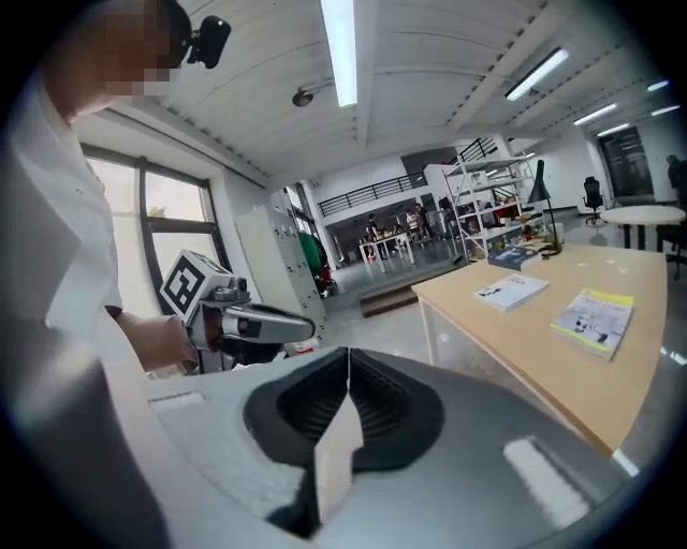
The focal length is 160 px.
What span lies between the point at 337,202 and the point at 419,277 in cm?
312.4

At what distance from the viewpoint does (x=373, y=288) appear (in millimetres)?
2868

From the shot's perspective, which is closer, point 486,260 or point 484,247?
point 486,260

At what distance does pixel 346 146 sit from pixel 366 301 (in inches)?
105.79

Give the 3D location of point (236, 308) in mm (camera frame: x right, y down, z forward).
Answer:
(-127, 45, 166)

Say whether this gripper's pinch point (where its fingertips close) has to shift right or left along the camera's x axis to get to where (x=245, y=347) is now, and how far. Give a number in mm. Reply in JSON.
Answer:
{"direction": "left", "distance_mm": 120}

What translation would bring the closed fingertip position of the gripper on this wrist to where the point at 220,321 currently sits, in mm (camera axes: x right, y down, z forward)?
(-140, 7, 52)

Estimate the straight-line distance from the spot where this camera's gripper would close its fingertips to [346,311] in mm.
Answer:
2813

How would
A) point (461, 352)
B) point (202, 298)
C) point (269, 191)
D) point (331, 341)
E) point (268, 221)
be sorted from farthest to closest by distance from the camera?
point (269, 191) → point (331, 341) → point (268, 221) → point (461, 352) → point (202, 298)

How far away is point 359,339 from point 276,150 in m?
2.867

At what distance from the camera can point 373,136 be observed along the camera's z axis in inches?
94.07

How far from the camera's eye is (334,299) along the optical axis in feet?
10.000

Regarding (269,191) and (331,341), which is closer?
(331,341)

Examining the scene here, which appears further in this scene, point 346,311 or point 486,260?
point 346,311

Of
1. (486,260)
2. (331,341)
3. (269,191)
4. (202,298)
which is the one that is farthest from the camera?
(269,191)

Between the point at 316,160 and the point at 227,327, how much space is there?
309.4cm

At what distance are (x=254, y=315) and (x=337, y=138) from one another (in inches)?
116.58

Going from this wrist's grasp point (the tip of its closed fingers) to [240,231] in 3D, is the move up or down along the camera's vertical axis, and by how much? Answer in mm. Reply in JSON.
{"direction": "up", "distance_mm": 486}

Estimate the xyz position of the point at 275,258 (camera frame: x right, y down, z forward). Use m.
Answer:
(-0.748, -0.115, 1.632)

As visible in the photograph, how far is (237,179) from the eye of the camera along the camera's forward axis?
6.048ft

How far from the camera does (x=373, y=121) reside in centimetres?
197.6

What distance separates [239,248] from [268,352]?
6.109ft

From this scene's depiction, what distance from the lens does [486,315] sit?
432mm

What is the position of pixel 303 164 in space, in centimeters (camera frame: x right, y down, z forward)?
(-76.3, -185.5, 253.5)

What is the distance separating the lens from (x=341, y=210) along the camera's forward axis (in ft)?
14.838

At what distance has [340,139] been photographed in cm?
225.2

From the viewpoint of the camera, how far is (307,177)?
2642 mm
